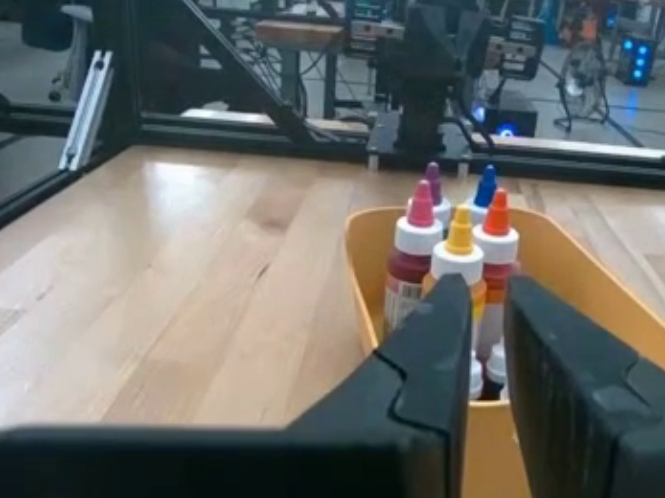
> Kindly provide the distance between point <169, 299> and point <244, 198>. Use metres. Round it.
0.20 metres
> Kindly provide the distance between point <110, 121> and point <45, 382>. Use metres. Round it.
0.47 metres
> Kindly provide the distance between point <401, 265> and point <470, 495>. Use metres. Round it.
0.13 metres
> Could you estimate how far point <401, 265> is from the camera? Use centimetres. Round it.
36 centimetres
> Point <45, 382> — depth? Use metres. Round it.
0.38 metres
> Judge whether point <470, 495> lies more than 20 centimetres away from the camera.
Yes
